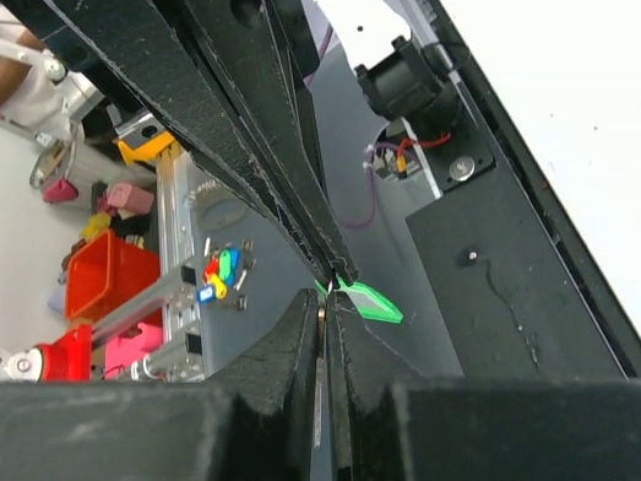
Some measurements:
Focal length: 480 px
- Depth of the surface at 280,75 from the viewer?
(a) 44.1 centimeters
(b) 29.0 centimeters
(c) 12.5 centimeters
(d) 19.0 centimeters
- c
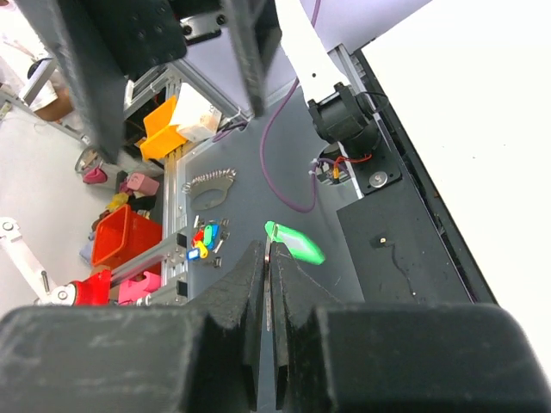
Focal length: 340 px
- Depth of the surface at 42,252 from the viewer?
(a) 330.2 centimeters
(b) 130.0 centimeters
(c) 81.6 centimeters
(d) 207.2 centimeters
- d
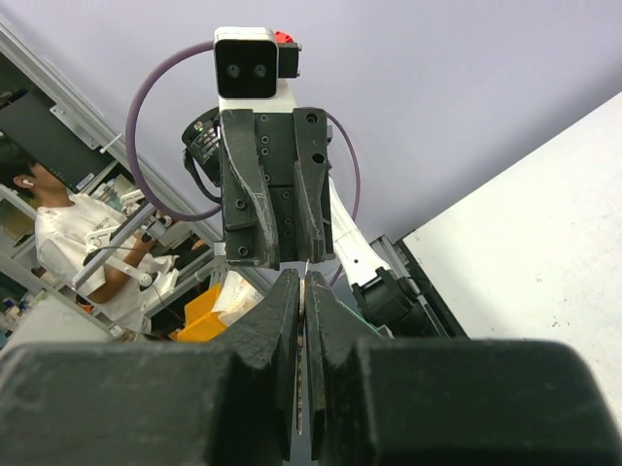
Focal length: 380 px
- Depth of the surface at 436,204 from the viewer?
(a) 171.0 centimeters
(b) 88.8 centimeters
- b
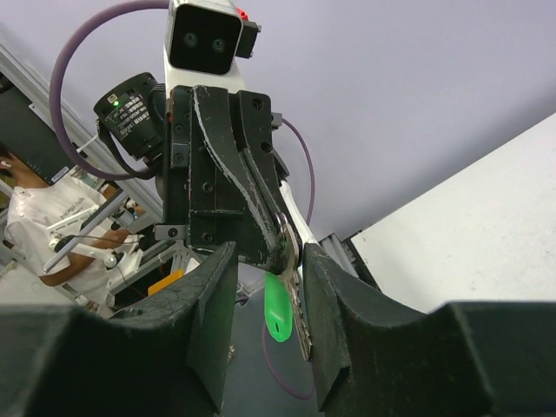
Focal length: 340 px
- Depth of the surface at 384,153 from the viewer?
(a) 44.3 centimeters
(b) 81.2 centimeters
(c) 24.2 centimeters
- b
